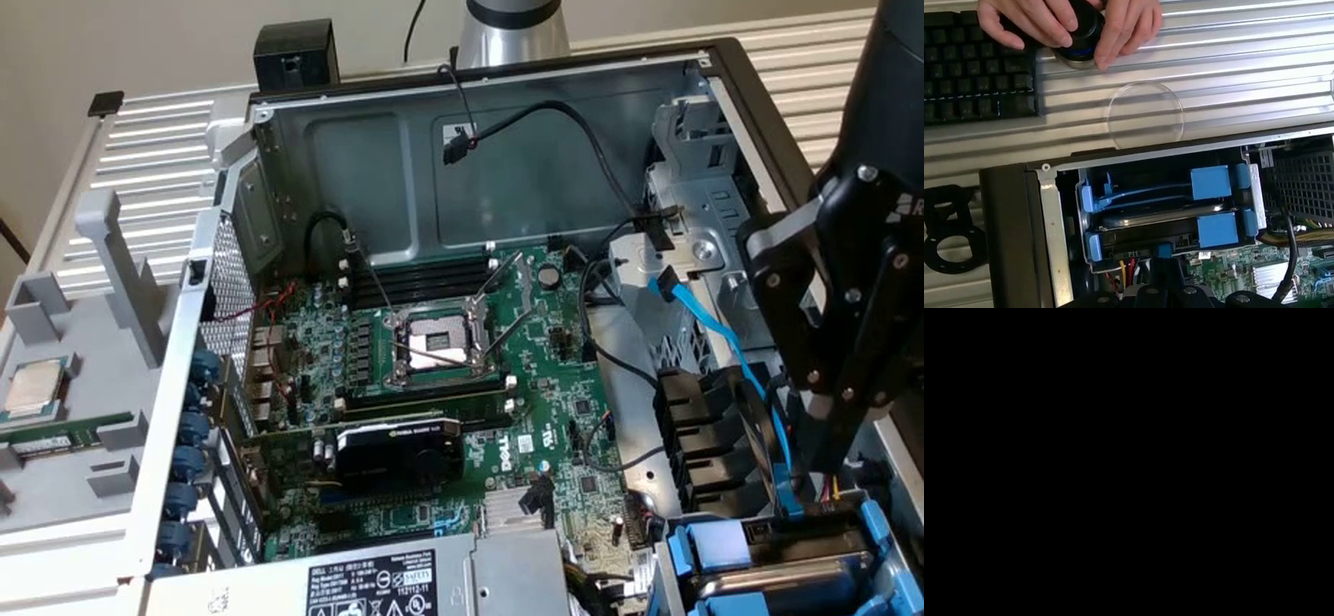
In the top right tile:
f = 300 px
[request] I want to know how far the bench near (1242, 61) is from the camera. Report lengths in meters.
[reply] The bench near (1242, 61) sits about 0.376 m away.
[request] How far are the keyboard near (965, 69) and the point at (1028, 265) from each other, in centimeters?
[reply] Close to 24.9 cm.
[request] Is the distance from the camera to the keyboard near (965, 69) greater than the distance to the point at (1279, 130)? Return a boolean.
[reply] True
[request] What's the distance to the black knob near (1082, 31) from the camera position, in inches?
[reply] Looks like 12.3 in.
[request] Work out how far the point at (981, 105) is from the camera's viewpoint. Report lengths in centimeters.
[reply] Estimated at 32.3 cm.
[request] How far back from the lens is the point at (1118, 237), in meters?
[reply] The point at (1118, 237) sits about 0.199 m away.
